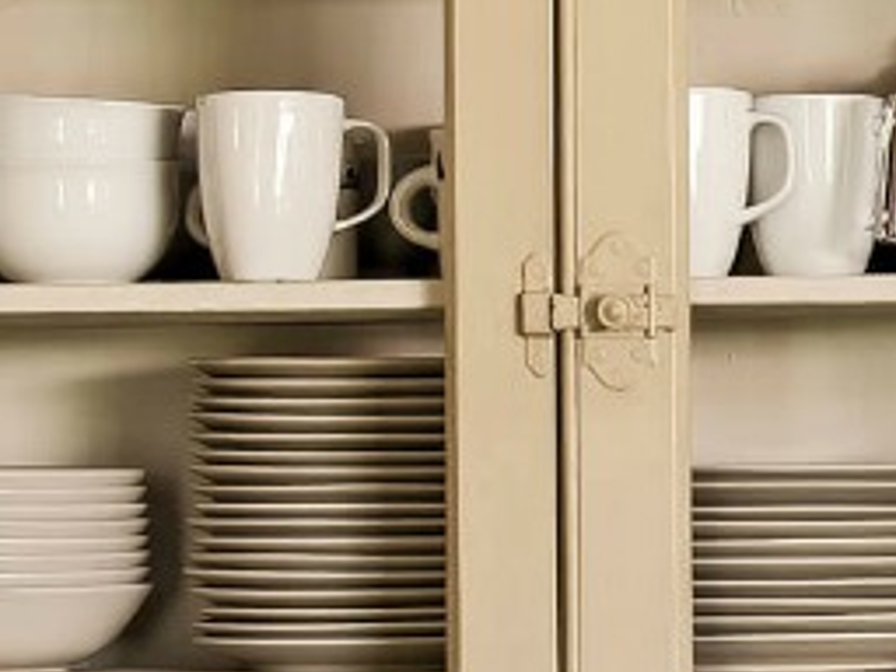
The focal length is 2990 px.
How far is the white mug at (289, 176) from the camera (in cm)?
181.2
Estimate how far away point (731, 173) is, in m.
1.798
